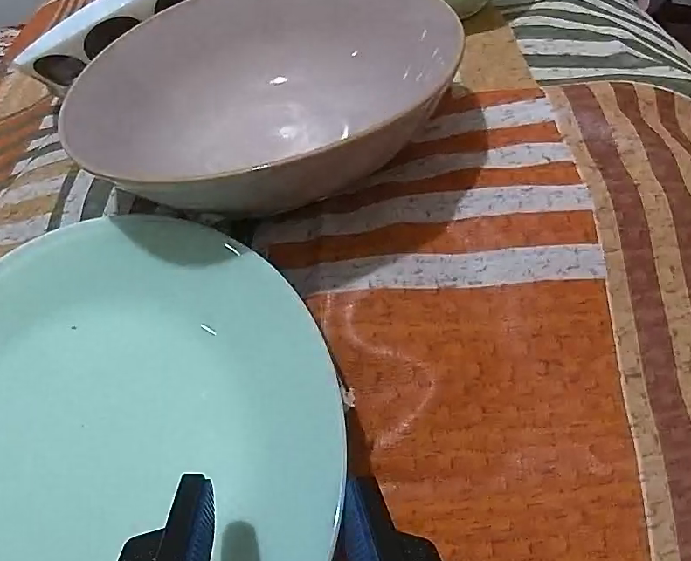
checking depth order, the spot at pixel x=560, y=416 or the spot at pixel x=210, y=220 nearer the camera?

The spot at pixel x=560, y=416.

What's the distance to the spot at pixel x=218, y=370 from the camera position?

15.2 cm.

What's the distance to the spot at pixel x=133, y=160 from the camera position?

20.3 cm.

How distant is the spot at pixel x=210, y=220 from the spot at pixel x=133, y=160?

4.4 cm.

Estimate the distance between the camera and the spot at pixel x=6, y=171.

29.0 cm.

